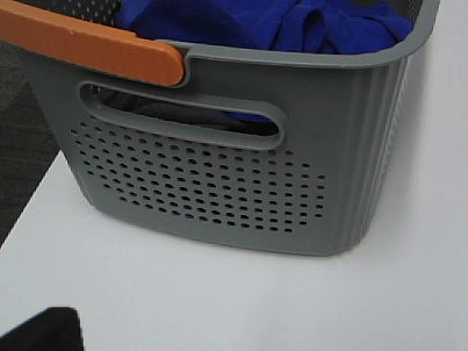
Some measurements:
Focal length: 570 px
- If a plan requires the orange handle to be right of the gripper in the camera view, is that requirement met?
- no
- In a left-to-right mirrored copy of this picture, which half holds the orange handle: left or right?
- right
